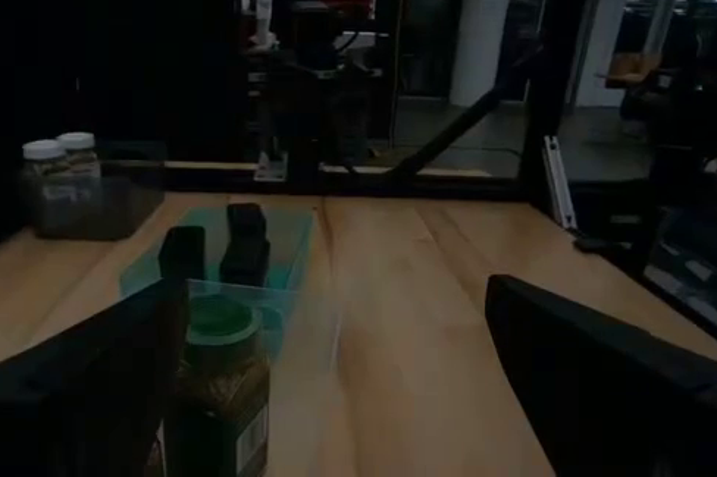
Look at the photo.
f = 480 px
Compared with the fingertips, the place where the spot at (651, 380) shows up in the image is lower.
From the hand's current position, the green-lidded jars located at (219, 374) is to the left.
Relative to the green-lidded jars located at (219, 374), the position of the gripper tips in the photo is higher.
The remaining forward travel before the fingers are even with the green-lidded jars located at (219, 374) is 8 centimetres.
